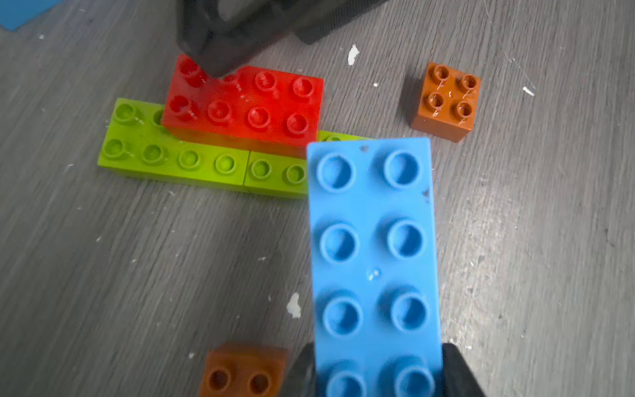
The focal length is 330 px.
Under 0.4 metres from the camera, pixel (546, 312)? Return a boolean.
true
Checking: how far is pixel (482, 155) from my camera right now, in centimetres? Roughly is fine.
Maybe 18 centimetres.
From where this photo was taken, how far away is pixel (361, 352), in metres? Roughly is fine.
I'd say 0.08 metres.
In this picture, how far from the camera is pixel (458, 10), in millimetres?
Somewhere near 199 millimetres.
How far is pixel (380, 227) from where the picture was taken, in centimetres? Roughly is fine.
8 centimetres or so.
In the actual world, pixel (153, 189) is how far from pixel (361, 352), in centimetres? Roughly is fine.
Best guess: 14 centimetres.
